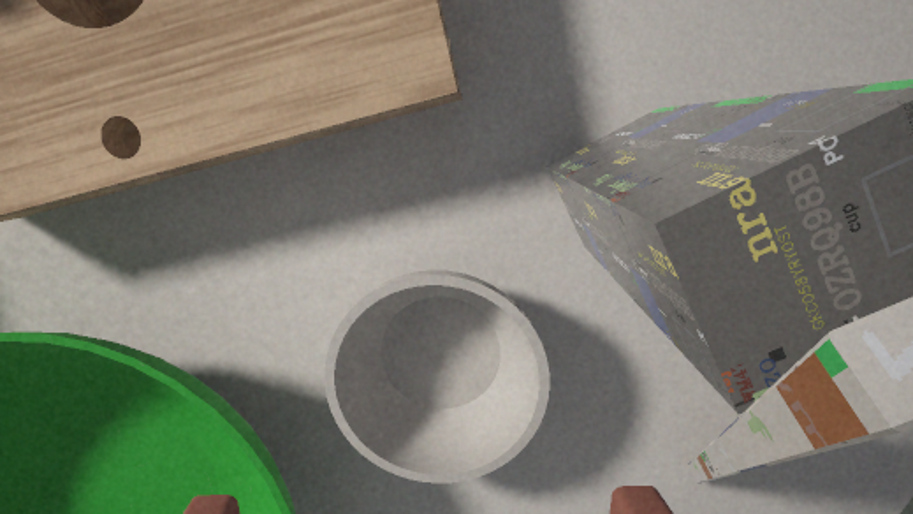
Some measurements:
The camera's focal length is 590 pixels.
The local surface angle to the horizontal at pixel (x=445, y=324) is 0°.
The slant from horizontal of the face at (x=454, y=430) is 55°.
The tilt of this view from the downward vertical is 12°.
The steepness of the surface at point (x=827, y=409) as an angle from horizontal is 90°.
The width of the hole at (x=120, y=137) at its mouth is 0.013 m.
